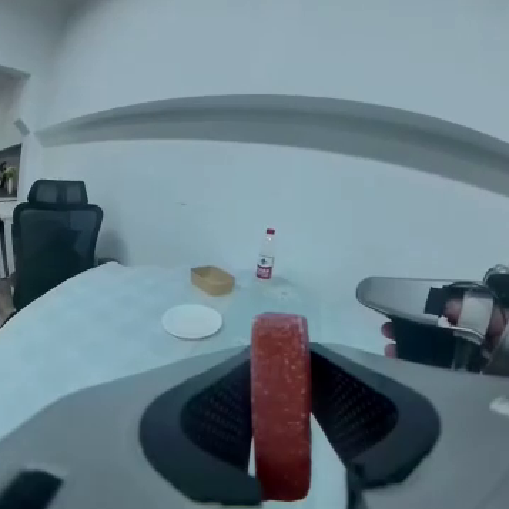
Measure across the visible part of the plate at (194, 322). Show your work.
Actual span: about 15.8 cm
Opposite edges: (161, 322), (223, 322)
Apparent span = 223 - 161 = 62 px
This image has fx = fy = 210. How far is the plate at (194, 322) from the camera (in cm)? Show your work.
Depth = focal length * actual span / apparent span = 210 * 15.8 / 62 = 53.5 cm
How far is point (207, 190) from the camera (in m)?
1.041
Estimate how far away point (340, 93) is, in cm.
66.0
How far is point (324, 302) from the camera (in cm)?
79.4
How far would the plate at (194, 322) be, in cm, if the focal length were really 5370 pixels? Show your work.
Depth = focal length * actual span / apparent span = 5370 * 15.8 / 62 = 1368.5 cm
